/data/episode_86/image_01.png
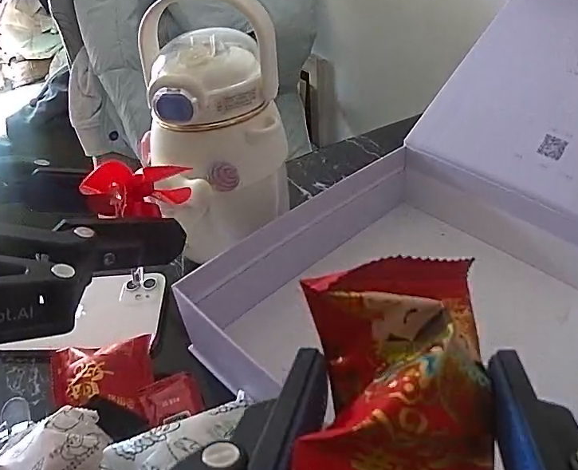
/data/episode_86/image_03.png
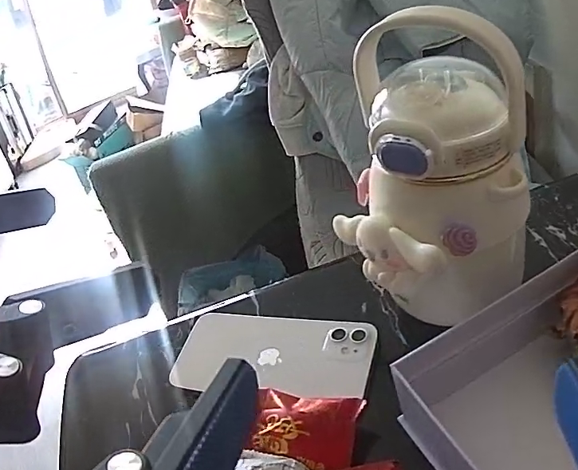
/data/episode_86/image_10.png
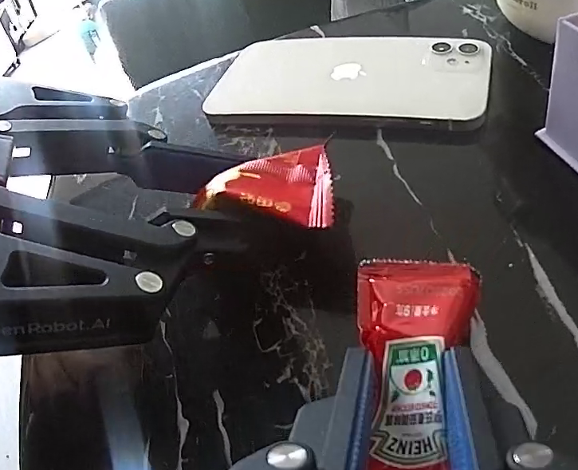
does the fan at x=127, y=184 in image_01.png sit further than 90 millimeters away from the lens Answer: yes
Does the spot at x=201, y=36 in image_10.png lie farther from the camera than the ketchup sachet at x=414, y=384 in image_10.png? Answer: yes
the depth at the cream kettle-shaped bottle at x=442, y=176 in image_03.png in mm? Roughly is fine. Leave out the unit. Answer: 238
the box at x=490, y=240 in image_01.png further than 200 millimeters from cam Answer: yes
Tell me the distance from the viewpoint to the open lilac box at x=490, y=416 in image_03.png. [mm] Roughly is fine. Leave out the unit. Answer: 254
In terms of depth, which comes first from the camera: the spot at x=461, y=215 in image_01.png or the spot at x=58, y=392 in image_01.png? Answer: spot at x=58, y=392 in image_01.png
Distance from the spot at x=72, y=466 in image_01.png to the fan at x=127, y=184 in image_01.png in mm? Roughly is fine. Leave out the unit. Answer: 145
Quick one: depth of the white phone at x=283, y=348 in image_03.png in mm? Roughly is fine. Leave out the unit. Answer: 338
